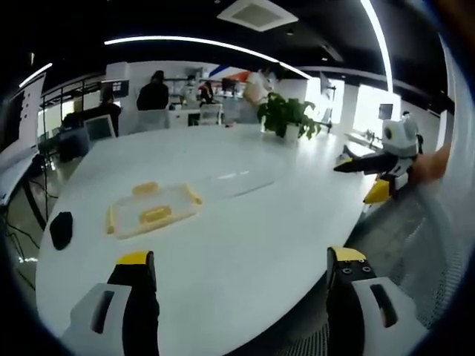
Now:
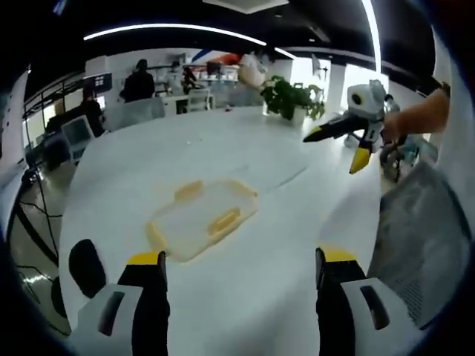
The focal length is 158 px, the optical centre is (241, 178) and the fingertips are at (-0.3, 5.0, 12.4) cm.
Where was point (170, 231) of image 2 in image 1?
[121, 217]
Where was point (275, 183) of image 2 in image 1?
[230, 193]
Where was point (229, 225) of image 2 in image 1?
[160, 219]
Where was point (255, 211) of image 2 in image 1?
[192, 214]
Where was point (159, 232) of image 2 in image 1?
[112, 217]
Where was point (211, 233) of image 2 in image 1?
[141, 222]
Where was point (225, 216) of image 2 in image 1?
[153, 210]
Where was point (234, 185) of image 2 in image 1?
[184, 190]
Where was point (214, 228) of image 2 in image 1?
[144, 219]
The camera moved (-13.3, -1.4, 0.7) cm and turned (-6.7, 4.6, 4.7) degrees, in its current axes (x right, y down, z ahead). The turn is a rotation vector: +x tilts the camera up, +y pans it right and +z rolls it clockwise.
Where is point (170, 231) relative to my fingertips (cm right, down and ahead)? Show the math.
In image 1: (121, 217)
Lens distortion: too large to triangulate
Depth by eye ≈ 21.6 cm
Right of the camera ≈ -11.0 cm
Down from the camera ≈ 8.2 cm
Offset = (right, down, depth) - fingertips = (-11.0, 8.2, 21.6) - (-0.3, 5.0, 12.4) = (-10.7, 3.2, 9.2) cm
Would the fingertips close on that exact spot? no
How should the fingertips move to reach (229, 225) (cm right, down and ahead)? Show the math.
In image 1: (160, 219)
Lens distortion: too large to triangulate
Depth by eye ≈ 22.2 cm
Right of the camera = (x - centre x) * depth / focal length = (229 - 241) * 22.2 / 158 = -1.7 cm
Down from the camera = (y - centre y) * depth / focal length = (225 - 178) * 22.2 / 158 = 6.6 cm
Offset = (right, down, depth) - fingertips = (-1.7, 6.6, 22.2) - (-0.3, 5.0, 12.4) = (-1.4, 1.6, 9.8) cm
Would the fingertips close on that exact spot? no
